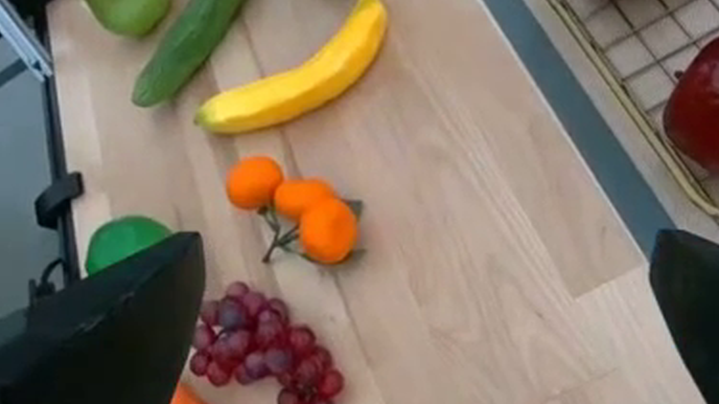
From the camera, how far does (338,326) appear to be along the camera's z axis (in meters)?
0.45

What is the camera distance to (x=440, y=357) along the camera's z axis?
1.347ft

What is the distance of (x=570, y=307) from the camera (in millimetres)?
386

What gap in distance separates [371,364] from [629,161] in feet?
0.71

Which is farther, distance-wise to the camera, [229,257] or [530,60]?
[229,257]

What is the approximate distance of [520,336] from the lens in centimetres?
39.4

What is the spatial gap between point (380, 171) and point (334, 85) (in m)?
0.08

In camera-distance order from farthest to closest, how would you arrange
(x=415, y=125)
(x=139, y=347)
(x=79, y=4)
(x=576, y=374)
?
(x=79, y=4)
(x=415, y=125)
(x=576, y=374)
(x=139, y=347)

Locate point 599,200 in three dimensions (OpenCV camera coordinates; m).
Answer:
(0.153, -0.002, 0.395)

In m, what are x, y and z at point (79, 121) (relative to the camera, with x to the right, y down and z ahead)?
(-0.285, -0.082, 0.628)

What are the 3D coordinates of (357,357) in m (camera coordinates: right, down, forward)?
(-0.001, 0.105, 0.434)

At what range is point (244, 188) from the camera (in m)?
0.46

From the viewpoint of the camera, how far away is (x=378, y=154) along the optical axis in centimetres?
47.2

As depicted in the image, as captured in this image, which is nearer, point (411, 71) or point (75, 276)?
point (411, 71)

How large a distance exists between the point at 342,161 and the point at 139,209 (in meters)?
0.20

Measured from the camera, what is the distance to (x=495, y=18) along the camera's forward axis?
46.3 centimetres

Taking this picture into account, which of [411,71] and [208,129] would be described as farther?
[208,129]

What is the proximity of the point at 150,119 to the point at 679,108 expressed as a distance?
452 millimetres

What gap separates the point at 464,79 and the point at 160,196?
0.28 meters

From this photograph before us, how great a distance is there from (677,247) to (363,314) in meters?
0.35

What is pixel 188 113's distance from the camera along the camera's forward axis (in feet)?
1.86

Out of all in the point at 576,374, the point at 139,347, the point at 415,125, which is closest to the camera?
the point at 139,347

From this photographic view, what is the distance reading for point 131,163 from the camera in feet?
1.90
